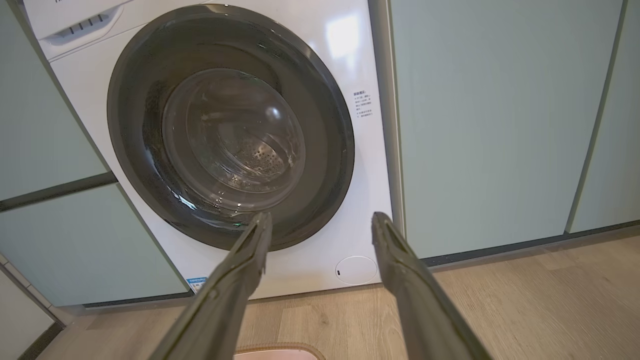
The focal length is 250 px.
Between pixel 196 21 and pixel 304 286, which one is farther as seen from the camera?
pixel 304 286

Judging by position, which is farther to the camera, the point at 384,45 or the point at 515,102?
the point at 515,102

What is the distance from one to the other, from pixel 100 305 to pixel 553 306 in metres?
1.338

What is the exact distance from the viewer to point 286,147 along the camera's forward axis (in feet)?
1.714

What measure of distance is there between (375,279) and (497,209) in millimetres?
356

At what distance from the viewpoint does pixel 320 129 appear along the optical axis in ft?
1.515

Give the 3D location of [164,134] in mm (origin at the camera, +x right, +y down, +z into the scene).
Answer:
(-314, -92, 504)

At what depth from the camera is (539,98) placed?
48.5cm

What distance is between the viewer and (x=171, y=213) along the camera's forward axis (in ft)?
1.848

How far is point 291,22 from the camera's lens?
41.1cm

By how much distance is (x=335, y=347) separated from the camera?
58.6cm

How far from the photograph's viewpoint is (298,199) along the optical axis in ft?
1.766

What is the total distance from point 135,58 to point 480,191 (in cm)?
74.9

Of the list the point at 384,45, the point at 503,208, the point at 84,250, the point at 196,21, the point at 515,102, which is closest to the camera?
the point at 196,21

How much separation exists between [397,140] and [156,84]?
1.551ft

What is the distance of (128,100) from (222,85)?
0.169 metres

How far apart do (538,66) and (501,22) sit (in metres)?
0.121

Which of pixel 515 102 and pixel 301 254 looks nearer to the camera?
pixel 515 102

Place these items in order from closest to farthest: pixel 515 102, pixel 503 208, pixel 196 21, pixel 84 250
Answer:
pixel 196 21, pixel 515 102, pixel 503 208, pixel 84 250

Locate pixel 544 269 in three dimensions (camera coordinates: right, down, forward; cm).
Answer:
(60.8, 24.3, 63.5)

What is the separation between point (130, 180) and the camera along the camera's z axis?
20.57 inches

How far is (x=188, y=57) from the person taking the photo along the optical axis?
42.2 centimetres

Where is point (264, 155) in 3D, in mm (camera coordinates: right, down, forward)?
(-116, -52, 538)
